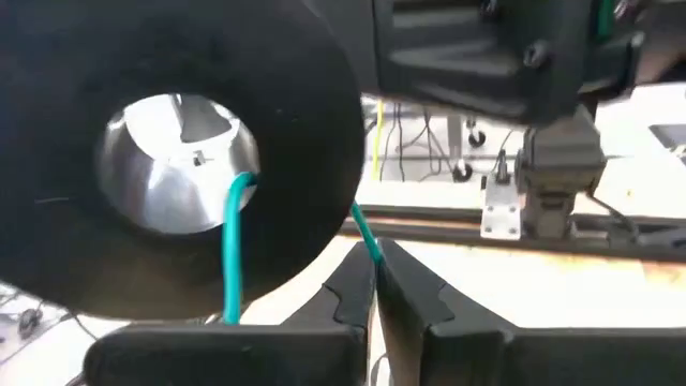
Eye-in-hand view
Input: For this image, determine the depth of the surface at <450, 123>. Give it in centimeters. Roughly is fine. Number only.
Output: 206
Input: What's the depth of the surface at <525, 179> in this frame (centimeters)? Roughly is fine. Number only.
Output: 42
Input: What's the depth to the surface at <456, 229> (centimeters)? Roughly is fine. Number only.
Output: 51
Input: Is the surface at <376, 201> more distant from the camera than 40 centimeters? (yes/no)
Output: Yes.
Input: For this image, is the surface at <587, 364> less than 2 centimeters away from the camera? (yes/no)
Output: No.
